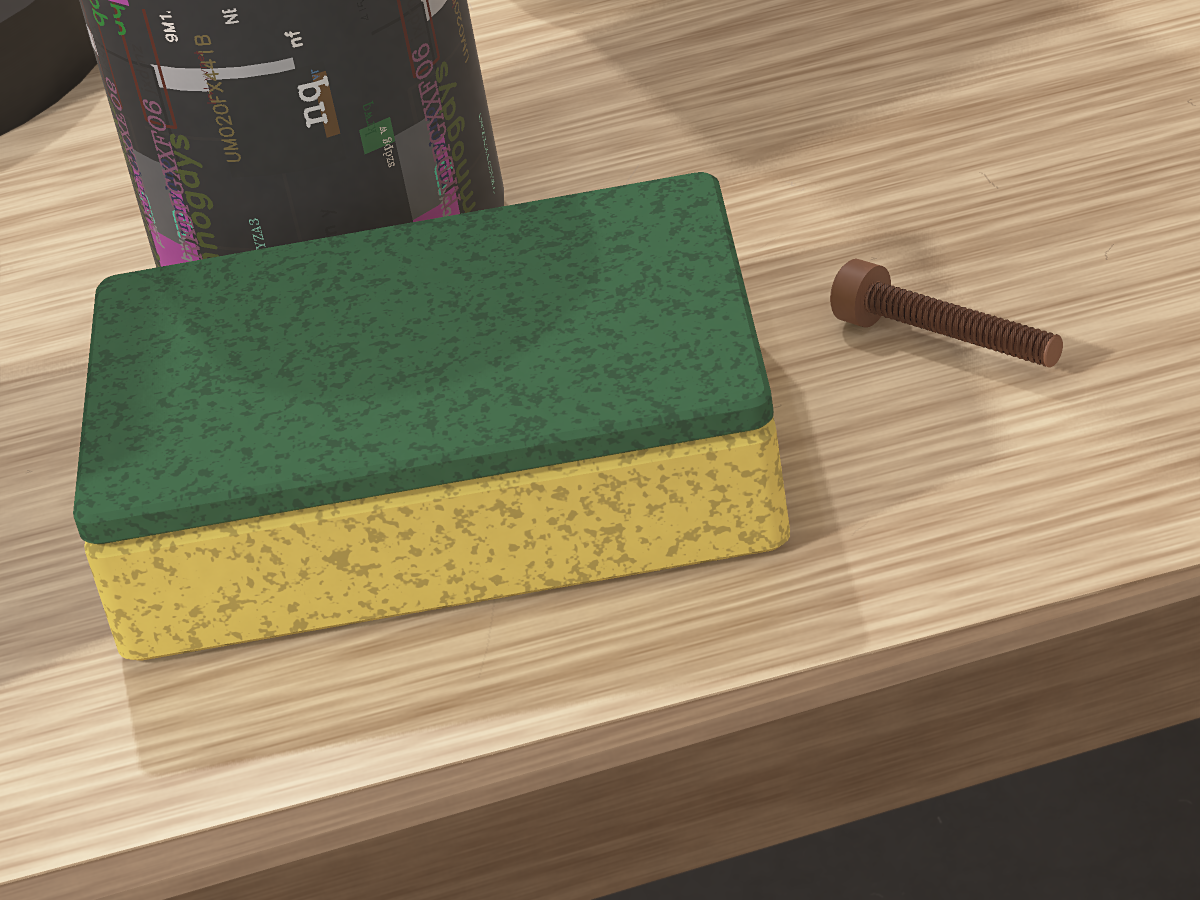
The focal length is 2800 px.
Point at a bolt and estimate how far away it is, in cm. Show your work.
Location: (878, 298)
Opposite edges: (832, 284), (1061, 353)
Size in the image = √((1061 - 832)² + (353 - 284)²) = 239 px
Actual size ≈ 4.4 cm
Distance from the camera = focal length · actual size / size in the image = 2800 · 4.4 / 239 = 51.5 cm
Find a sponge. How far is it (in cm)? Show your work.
Location: (424, 418)
Opposite edges: (77, 476), (761, 356)
Size in the image = √((761 - 77)² + (476 - 356)²) = 694 px
Actual size ≈ 11.0 cm
Distance from the camera = focal length · actual size / size in the image = 2800 · 11.0 / 694 = 44.4 cm
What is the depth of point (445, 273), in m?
0.477
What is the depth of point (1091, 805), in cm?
139.8
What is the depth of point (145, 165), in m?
0.513
